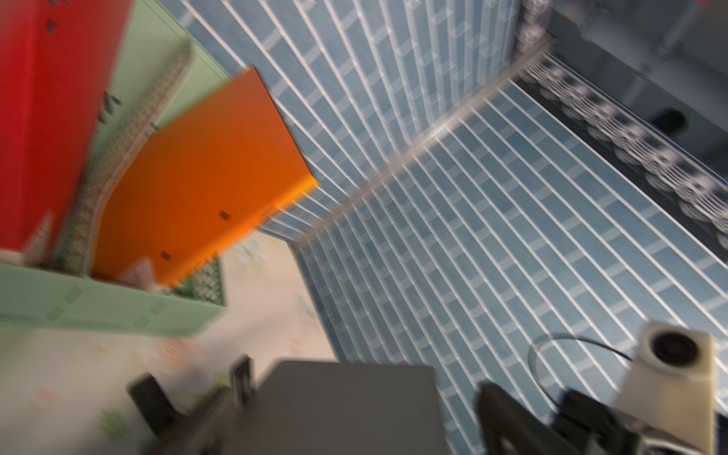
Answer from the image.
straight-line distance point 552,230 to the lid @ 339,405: 622 millimeters
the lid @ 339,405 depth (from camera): 260 millimeters
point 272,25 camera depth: 384 millimeters
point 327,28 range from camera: 424 millimeters
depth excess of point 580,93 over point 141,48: 312 millimeters
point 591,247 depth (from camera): 572 millimeters
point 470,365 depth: 631 millimeters
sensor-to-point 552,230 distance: 607 millimeters
